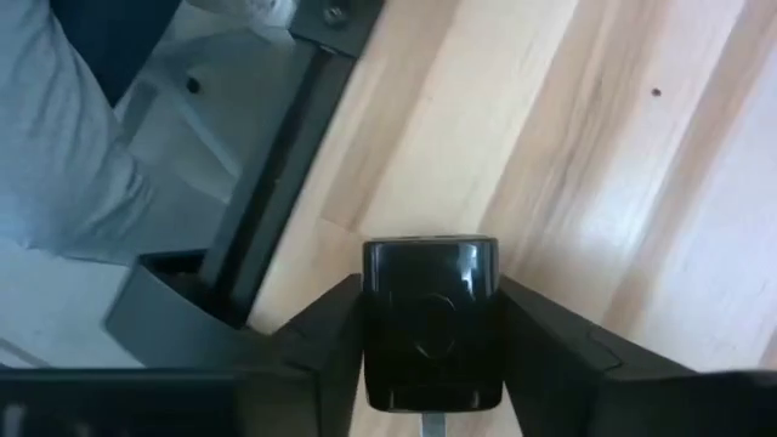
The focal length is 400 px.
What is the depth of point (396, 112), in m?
0.121
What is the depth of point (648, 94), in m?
0.114
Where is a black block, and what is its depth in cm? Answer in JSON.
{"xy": [431, 324], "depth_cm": 8.9}
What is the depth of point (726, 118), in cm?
11.2
